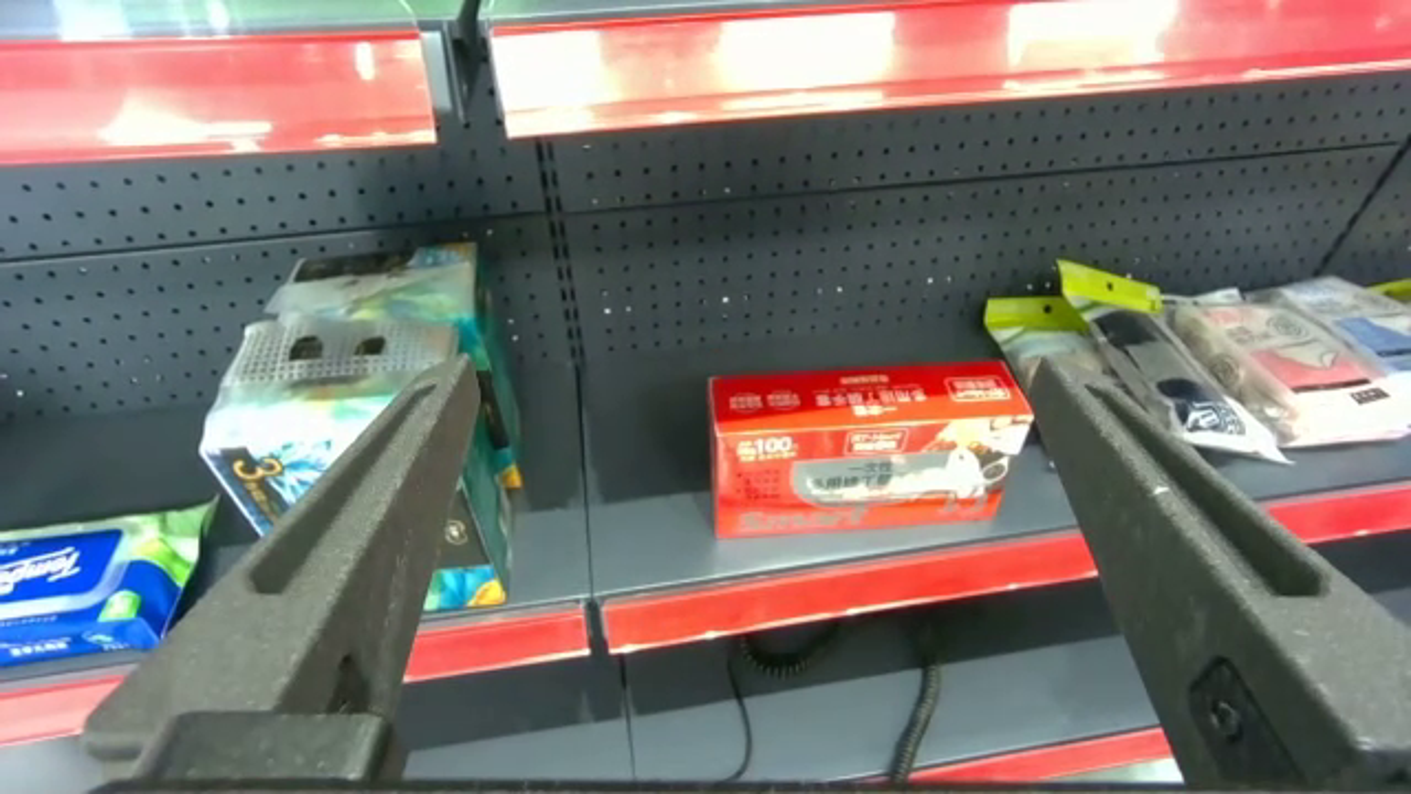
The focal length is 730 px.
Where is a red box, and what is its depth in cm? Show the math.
Location: (874, 448)
Edges: (713, 458), (1023, 438)
Apparent span = √((1023 - 713)² + (458 - 438)²) = 311 px
True span ≈ 23.5 cm
Depth = focal length × true span / apparent span = 730 × 23.5 / 311 = 55.2 cm
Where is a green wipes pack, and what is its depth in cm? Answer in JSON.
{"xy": [95, 574], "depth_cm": 56.2}
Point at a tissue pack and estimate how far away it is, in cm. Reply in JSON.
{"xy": [320, 371], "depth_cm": 44.6}
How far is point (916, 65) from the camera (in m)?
0.290
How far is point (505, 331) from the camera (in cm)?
73.5
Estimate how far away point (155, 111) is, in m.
0.266
